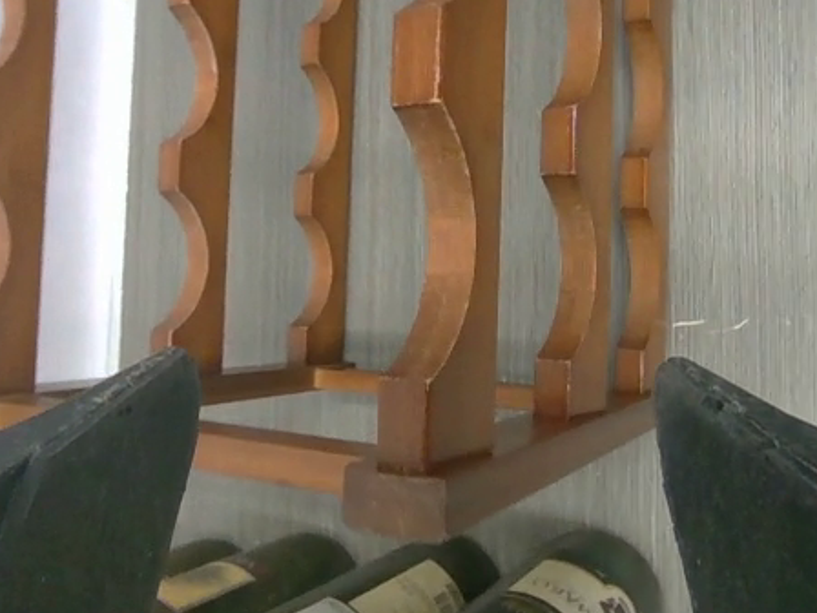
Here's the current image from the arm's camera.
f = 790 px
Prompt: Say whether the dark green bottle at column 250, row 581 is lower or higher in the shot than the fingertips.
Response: lower

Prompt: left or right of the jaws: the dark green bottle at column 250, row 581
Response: left

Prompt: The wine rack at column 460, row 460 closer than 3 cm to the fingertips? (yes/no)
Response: no

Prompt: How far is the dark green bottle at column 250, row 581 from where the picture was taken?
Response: 43.7 cm

